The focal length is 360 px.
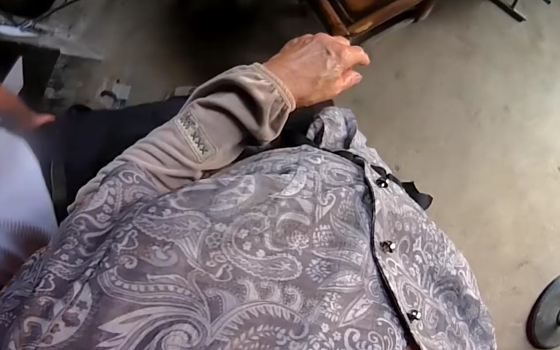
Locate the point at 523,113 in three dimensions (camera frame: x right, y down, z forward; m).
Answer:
(0.927, -0.224, 1.087)

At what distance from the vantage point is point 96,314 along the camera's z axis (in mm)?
131

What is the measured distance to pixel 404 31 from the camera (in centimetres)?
117.5

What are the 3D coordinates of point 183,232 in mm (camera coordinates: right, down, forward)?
(-47, 28, 170)

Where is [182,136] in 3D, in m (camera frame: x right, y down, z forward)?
(-0.093, -0.037, 0.331)

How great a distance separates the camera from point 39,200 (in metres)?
0.506

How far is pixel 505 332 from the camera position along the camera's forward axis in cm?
118.6

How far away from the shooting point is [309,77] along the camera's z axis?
34.4 centimetres

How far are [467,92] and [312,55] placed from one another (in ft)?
3.450

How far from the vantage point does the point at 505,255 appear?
1175 mm

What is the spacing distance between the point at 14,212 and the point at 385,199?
53.7cm

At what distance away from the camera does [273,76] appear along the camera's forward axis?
335 millimetres

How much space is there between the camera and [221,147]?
1.122ft

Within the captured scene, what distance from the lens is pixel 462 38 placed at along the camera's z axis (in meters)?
1.130

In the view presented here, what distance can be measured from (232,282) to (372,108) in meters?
1.191
